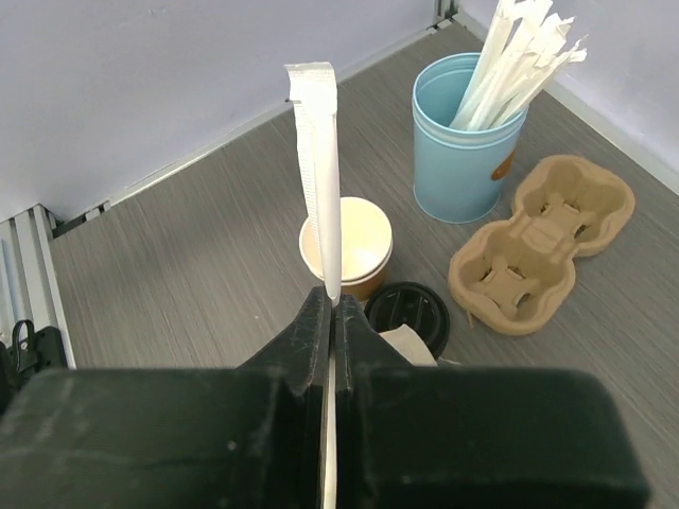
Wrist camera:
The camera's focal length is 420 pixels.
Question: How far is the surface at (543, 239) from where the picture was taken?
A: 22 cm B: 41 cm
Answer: B

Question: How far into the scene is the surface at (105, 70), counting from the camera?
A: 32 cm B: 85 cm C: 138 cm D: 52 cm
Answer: D

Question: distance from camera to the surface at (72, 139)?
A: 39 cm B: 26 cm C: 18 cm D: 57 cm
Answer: D

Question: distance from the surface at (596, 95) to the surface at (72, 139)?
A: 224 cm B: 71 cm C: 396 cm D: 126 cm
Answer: B

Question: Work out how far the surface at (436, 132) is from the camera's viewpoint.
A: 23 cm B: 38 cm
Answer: B

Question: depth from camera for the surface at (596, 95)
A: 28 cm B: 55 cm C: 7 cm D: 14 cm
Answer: B

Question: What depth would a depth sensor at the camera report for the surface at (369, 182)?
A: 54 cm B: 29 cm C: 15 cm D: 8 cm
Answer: A

